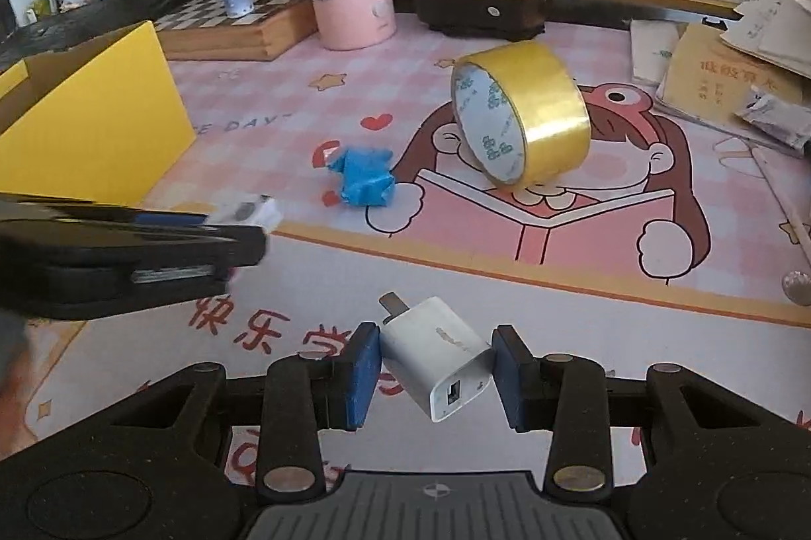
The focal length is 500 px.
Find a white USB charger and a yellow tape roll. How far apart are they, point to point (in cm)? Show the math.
White USB charger: pixel (438, 354), depth ≈ 12.7 cm
Yellow tape roll: pixel (520, 113), depth ≈ 24.4 cm
Gap across the image ≈ 9.9 cm
Depth gap = 24.4 − 12.7 = 11.7 cm
Straight-line distance = √(gap across the image² + depth gap²) = √(9.9² + 11.7²) = 15.3 cm
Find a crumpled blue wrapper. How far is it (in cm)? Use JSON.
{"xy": [361, 175], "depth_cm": 29.1}
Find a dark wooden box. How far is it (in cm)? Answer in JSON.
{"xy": [485, 0], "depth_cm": 44.8}
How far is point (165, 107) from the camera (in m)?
0.356
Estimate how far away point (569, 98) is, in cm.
24.9
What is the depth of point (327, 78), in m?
0.447
